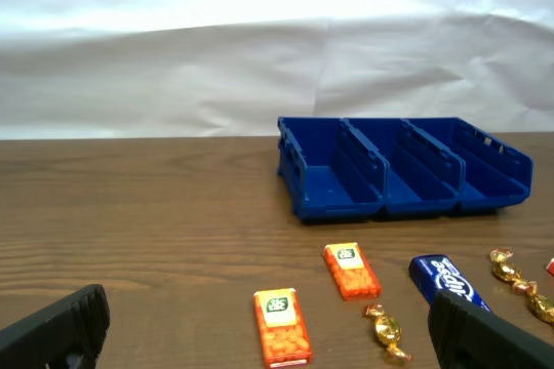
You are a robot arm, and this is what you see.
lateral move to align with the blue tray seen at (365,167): right: 4.4in
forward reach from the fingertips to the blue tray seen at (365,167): 12.7in
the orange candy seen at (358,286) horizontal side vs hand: right
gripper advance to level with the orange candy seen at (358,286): 6.8in
